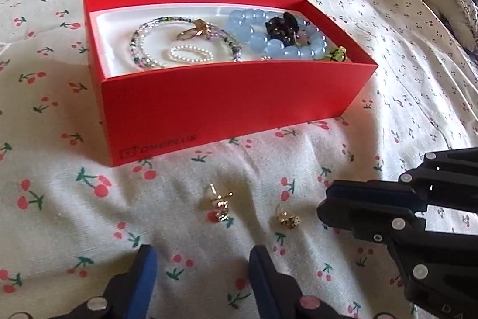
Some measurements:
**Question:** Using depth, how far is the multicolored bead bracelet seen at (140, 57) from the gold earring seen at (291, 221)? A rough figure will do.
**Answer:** About 120 mm.

